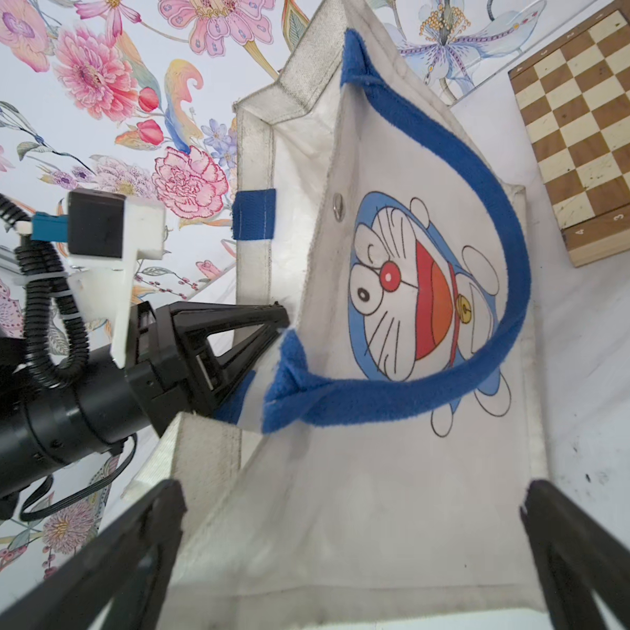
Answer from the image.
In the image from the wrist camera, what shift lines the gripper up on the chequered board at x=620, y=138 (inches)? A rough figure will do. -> 8 right / 3 up
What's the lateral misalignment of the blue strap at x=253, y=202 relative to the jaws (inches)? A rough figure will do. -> 3 left
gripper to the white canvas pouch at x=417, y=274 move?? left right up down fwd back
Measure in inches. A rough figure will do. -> 1 right / 1 up / 5 forward
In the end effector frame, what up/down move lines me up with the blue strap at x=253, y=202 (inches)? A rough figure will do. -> 1 up
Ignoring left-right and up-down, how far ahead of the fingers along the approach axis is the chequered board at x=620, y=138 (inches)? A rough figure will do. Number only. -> 10
